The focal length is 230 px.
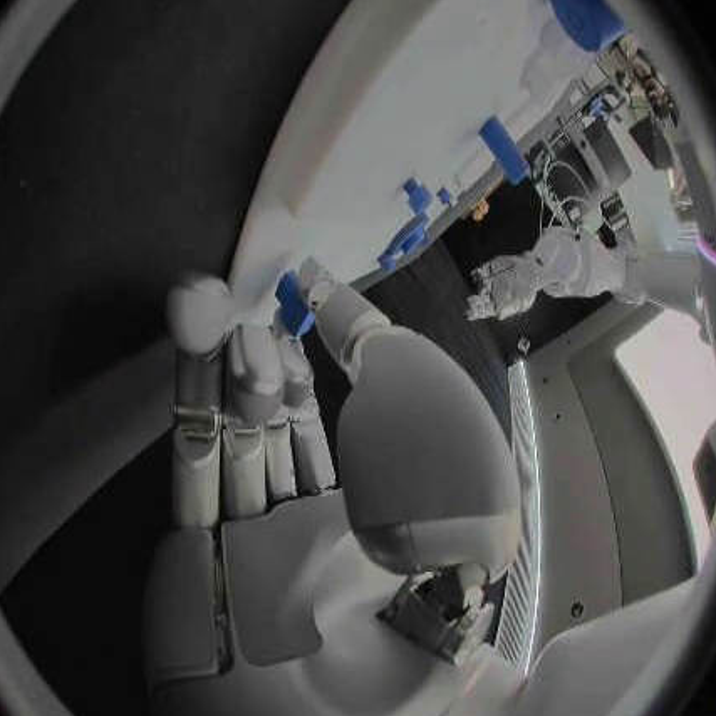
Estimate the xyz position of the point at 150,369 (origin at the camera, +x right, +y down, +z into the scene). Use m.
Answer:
(-0.117, 0.005, 0.094)

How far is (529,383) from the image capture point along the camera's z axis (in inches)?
96.01

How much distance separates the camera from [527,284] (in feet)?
1.207

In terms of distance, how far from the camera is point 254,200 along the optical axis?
0.071 metres

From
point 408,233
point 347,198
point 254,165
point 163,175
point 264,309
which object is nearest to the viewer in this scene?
point 163,175

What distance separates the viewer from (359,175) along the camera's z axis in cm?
7.9

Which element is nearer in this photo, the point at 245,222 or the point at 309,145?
the point at 309,145

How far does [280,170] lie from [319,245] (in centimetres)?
6.8

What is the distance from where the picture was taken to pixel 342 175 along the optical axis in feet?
0.233

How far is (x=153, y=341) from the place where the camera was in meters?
0.082

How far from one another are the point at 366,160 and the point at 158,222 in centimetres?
7.3

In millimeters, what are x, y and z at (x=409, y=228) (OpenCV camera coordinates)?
(62, -120, 246)

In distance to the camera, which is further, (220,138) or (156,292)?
(156,292)

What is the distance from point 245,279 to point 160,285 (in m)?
0.043

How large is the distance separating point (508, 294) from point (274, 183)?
0.452 m

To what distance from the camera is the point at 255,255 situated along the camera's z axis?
0.305 feet

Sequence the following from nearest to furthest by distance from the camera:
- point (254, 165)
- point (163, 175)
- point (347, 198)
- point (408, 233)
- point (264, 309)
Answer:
point (163, 175), point (254, 165), point (347, 198), point (264, 309), point (408, 233)

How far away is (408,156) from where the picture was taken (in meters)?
0.092

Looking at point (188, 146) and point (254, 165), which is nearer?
point (188, 146)

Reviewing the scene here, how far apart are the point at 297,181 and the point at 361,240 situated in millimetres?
121

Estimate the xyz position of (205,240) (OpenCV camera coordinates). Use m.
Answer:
(-0.057, -0.036, 0.069)

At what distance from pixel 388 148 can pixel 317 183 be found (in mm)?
34

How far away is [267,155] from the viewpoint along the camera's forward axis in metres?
0.061
